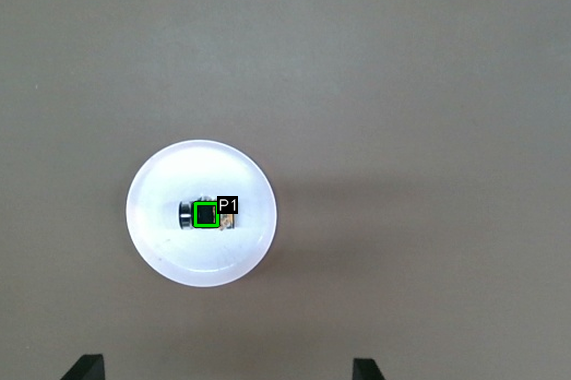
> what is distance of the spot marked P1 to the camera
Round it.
51 centimeters.
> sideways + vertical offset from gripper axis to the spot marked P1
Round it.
5 centimeters left / 2 centimeters up.
